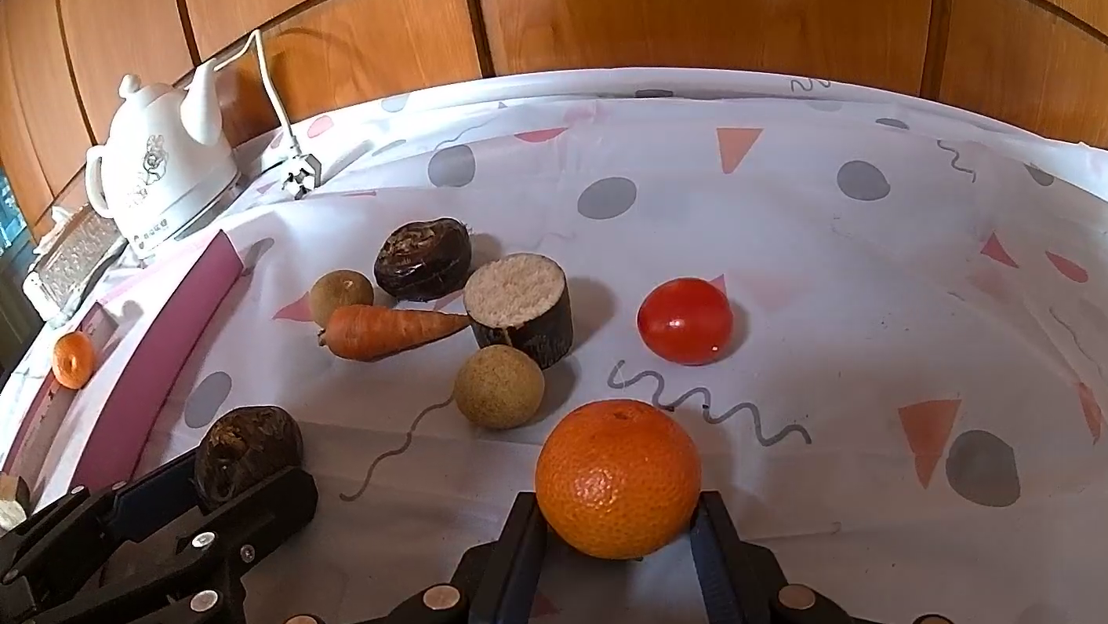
In which direction, left or right, would the patterned cloth @ column 901, row 299 travel across the frame if it were brought toward the middle?
[1] left
[2] right
Answer: 1
To centre the patterned cloth @ column 901, row 299 by trimming the frame, which side should I trim, right or left?
[1] left
[2] right
Answer: 1
